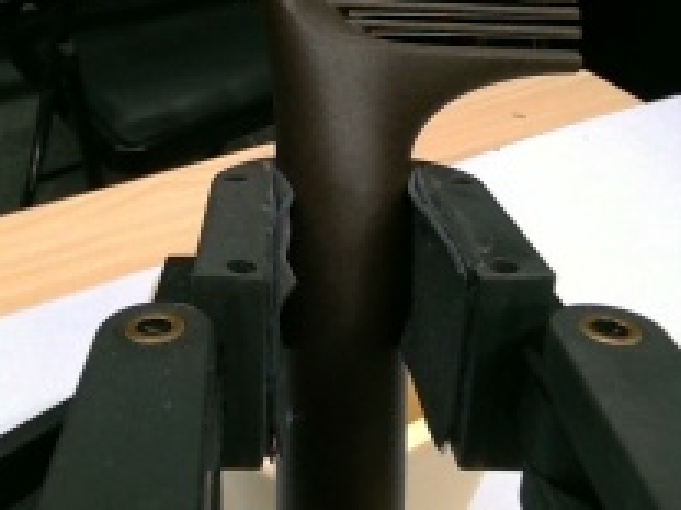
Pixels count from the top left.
sensor-to-upright brown comb at <347, 156> distance	10.1 centimeters
depth of point <120, 47>	98.2 centimeters
depth reading for point <672, 21>	126.5 centimeters
dist point <501, 57> to the upright brown comb at <347, 156>	3.0 centimeters
point <501, 57> farther than point <452, 248> by	2.4 centimeters
